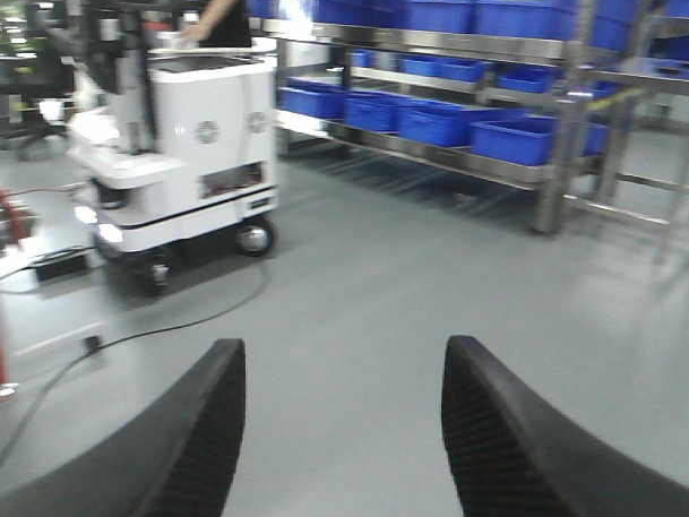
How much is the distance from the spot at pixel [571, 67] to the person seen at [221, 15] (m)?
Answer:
1.57 m
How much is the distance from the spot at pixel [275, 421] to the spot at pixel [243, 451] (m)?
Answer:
0.13 m
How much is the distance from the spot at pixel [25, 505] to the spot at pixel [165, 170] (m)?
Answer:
2.10 m
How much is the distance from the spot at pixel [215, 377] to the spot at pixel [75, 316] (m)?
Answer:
2.24 m
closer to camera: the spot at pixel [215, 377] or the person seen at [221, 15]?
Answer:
The spot at pixel [215, 377]
